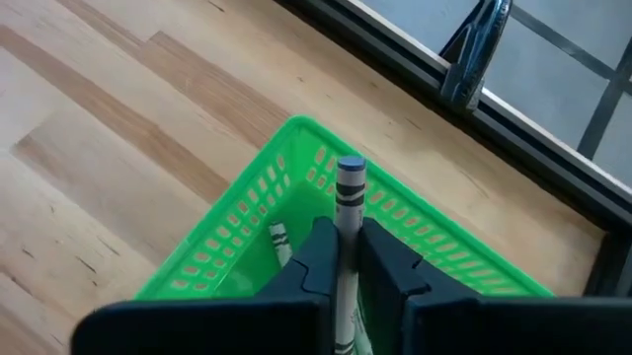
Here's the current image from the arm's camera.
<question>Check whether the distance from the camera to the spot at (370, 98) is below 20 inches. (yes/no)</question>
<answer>yes</answer>
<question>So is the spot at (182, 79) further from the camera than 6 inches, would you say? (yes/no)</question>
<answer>yes</answer>
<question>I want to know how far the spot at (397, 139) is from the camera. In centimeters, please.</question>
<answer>21.6 centimeters</answer>
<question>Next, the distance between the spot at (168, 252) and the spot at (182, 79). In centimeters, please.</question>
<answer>11.0 centimeters</answer>
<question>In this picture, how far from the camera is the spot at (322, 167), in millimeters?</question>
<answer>169 millimeters</answer>
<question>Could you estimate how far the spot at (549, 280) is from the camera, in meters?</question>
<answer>0.204 meters</answer>
